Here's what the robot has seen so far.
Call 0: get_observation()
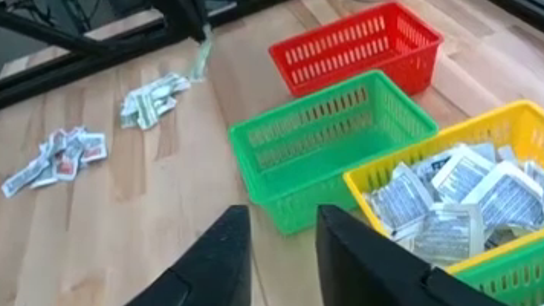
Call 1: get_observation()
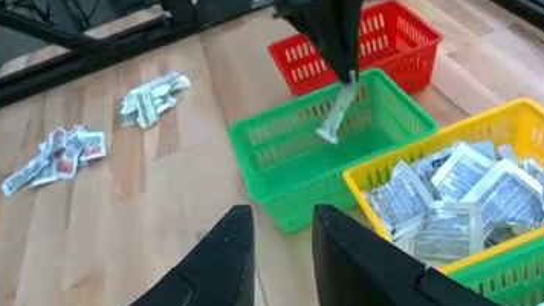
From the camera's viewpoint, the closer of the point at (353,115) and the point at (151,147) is the point at (353,115).
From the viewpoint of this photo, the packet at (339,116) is 43cm away.
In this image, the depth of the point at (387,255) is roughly 8cm.
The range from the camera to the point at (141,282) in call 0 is 42cm.
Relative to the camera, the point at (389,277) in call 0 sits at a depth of 8cm.
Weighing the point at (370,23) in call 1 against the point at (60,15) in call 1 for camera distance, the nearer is the point at (370,23) in call 1.
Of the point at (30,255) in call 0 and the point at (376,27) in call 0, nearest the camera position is the point at (30,255) in call 0.
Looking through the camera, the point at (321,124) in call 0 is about 48cm away.
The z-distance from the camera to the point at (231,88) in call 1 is 62cm.
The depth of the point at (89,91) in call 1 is 72cm.
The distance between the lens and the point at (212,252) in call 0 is 8cm.
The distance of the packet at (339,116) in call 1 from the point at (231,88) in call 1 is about 22cm.
